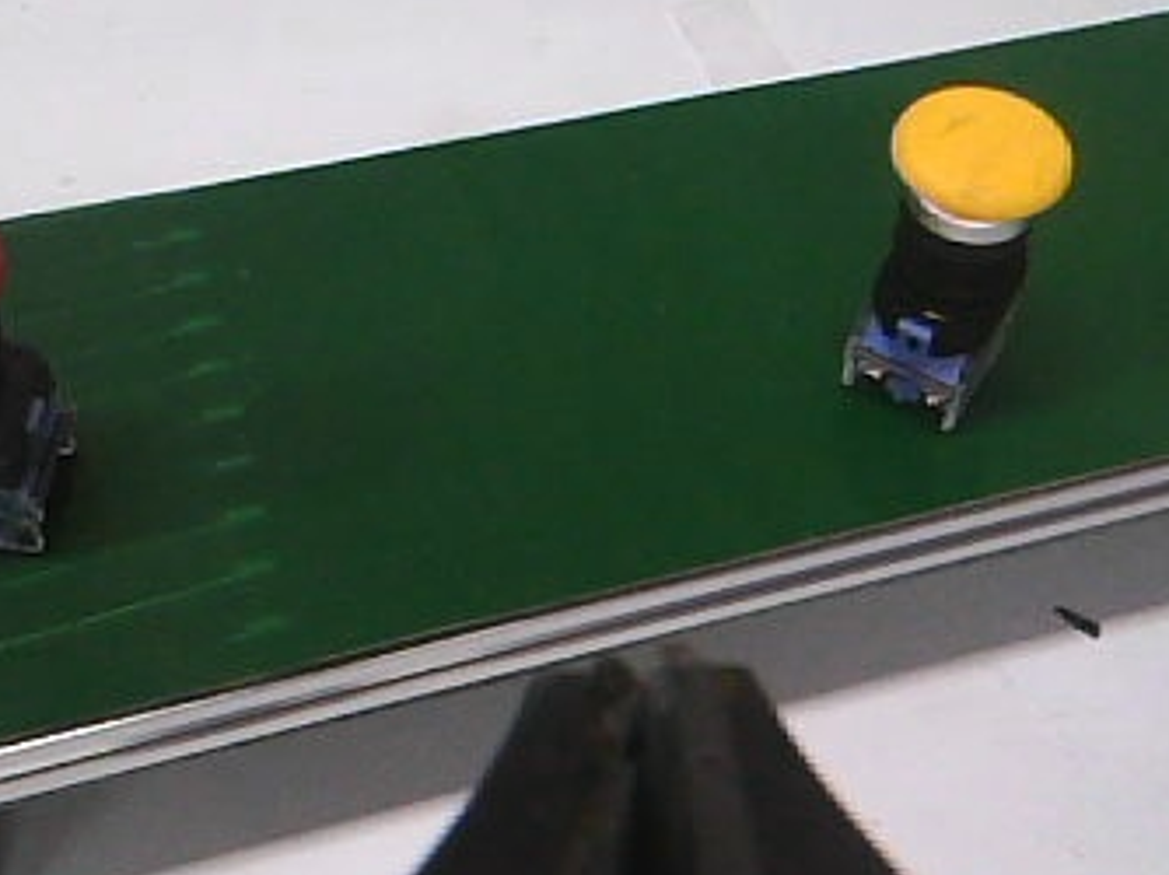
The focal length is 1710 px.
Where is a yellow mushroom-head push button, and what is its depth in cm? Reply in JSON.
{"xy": [981, 159], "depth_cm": 35.1}
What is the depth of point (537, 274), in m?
0.43
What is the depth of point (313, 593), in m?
0.37
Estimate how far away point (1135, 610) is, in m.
0.45
